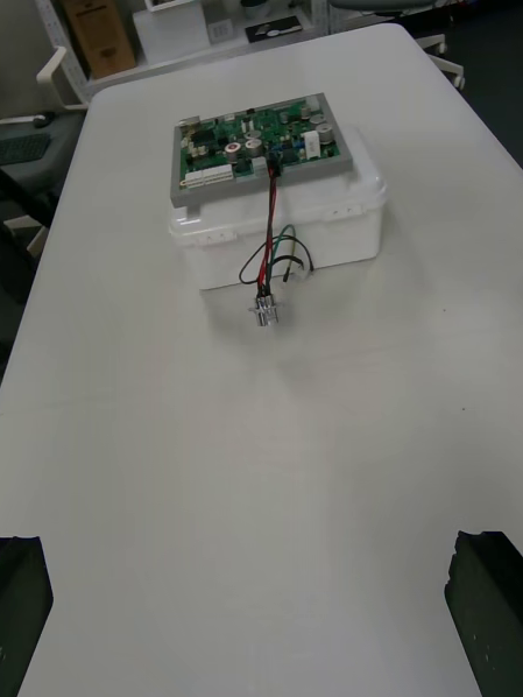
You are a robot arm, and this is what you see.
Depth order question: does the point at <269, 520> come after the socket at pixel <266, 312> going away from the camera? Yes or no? No
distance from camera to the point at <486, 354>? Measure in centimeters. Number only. 48.1
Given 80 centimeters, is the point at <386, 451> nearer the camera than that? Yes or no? Yes
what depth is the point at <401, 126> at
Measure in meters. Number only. 0.792
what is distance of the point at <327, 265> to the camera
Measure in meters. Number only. 0.567
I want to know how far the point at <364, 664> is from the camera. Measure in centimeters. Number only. 33.7
